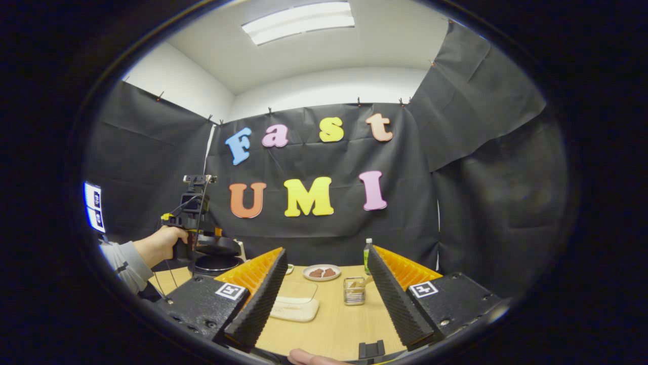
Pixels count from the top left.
The estimated depth of the chopstick holder at <354, 291> from the camera is 43.0 cm.
Of the two, the flat container at <296, 304> and the point at <335, 67>, the farther is the point at <335, 67>.
The distance from the camera to the point at <273, 244> is 105.0 cm.
The point at <247, 149> sits 126.0 cm from the camera.
Straight-line distance, the flat container at <296, 304> to the chopstick holder at <354, 291>: 20.9 cm.
The image puts the point at <309, 197> at a depth of 114.9 cm.
Of the point at <444, 245> and the point at <208, 125>, the one in front from the camera's view is the point at <444, 245>.
